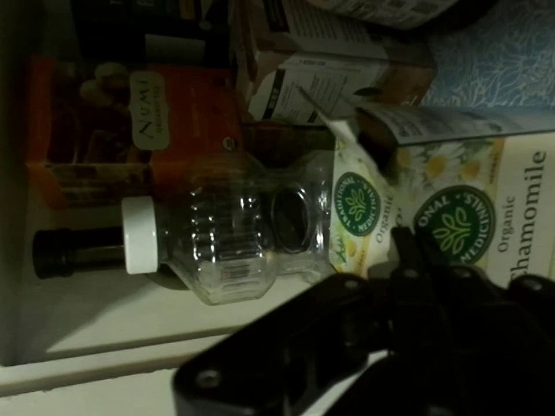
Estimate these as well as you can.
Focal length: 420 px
With the least rotation, the arm should get the orange Numi box at pixel [131, 125] off the edge of the image. Should the camera yaw right or left?
Answer:
right
To drag the orange Numi box at pixel [131, 125] toward the middle of the image, which side of it do you hold, left or right?
Answer:
right
